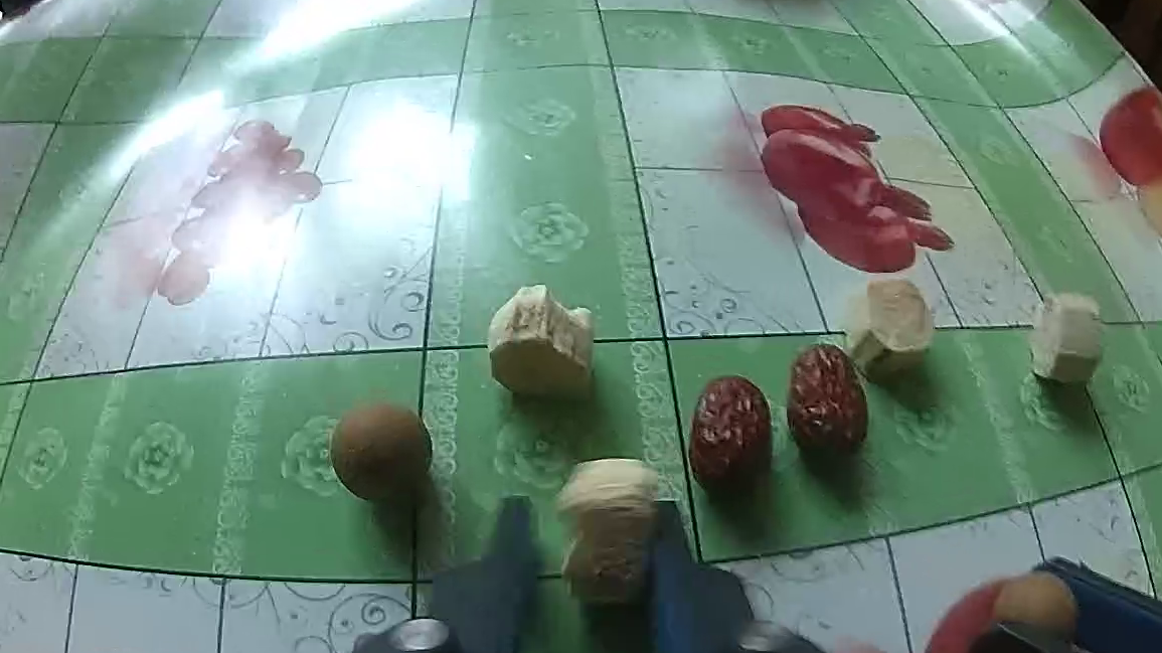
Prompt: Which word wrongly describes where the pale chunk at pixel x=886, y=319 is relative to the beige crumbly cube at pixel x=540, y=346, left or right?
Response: left

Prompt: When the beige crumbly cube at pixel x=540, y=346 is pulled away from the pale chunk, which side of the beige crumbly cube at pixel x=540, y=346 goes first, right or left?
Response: left

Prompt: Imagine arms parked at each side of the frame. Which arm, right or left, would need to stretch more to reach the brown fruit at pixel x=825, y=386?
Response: left

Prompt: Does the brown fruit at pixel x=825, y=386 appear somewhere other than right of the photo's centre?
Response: no

